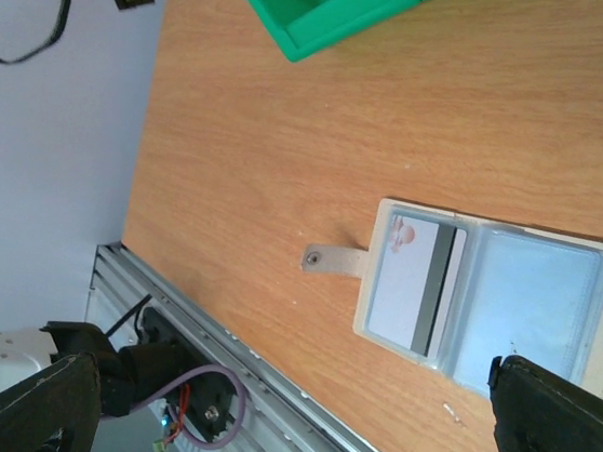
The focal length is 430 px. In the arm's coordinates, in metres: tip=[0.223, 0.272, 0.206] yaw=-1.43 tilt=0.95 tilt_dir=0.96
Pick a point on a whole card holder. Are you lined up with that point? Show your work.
Whole card holder: at (463, 290)
Spot straight below the gripper: (548, 324)
Offset right in the image ≈ -0.045 m
Offset up in the image ≈ 0.017 m
Image right, in the arm's axes = (cos(yaw), sin(yaw)) = (cos(-1.43), sin(-1.43)) = (0.140, -0.990)
Image up, in the arm's axes = (-sin(yaw), cos(yaw)) = (0.990, 0.140)
Move = offset right × image right + offset up × image up = -0.045 × (0.140, -0.990) + 0.017 × (0.990, 0.140) = (0.011, 0.047) m
Target = tip + move = (0.223, 0.272) + (0.011, 0.047) = (0.234, 0.319) m
Length of the move = √(0.011² + 0.047²) = 0.048 m
Lined up (within 0.02 m)? 0.048 ≥ 0.02, so no
